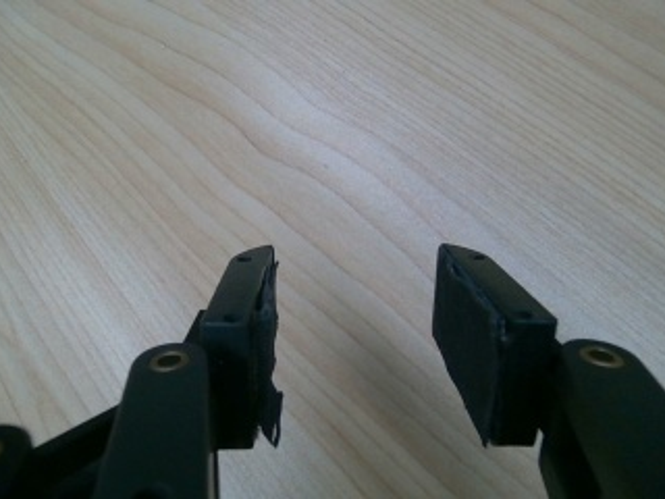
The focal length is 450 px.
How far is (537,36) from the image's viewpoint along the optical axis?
17.5 cm

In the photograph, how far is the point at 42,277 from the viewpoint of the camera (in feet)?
0.508

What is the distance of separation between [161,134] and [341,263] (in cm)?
8.7

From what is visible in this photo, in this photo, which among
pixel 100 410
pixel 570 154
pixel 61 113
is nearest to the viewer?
pixel 100 410

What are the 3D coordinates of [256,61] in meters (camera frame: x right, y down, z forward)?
(-0.031, -0.076, 0.181)

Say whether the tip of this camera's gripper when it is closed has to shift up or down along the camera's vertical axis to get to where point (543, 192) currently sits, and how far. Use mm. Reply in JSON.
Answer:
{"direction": "up", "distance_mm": 26}

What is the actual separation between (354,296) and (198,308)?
51mm

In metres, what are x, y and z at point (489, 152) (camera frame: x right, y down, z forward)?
(0.055, -0.034, 0.160)

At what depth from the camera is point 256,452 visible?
0.132m

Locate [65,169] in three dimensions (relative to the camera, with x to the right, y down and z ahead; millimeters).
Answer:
(-103, -31, 169)

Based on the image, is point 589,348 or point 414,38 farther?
point 414,38

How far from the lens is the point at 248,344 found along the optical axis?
0.071 meters

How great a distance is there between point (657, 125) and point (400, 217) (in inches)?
3.75

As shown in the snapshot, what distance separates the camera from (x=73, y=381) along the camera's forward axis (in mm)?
142

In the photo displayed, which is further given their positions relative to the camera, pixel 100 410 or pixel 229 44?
pixel 229 44

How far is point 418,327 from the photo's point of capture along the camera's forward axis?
142mm

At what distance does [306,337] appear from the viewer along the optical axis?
143mm

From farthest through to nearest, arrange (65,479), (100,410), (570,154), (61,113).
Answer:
(61,113) > (570,154) > (100,410) > (65,479)

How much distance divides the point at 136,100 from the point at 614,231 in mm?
181

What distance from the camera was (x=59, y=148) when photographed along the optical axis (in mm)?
173

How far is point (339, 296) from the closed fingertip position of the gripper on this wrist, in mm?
35

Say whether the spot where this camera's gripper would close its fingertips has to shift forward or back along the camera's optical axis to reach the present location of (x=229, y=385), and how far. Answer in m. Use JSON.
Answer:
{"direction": "back", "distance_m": 0.040}

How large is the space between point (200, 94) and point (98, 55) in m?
0.053

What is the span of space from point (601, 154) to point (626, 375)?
0.381 ft

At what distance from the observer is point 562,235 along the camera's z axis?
14.9cm

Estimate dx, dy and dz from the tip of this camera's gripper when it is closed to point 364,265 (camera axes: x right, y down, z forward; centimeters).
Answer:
(0.6, -0.1, 3.7)

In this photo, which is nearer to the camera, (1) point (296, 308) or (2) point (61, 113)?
(1) point (296, 308)
